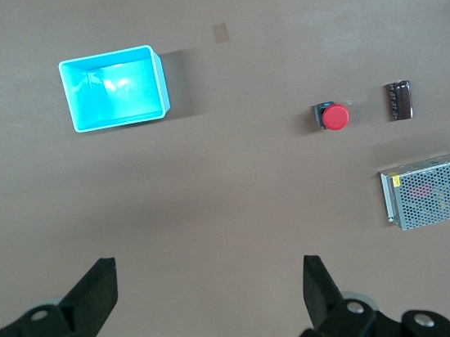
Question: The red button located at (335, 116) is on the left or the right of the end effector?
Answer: right

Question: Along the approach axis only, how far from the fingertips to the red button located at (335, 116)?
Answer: 12.4 inches

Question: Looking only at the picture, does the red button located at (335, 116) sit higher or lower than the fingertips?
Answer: higher

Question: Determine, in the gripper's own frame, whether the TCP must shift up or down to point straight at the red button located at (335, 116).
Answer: up

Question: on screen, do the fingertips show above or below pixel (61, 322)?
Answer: above

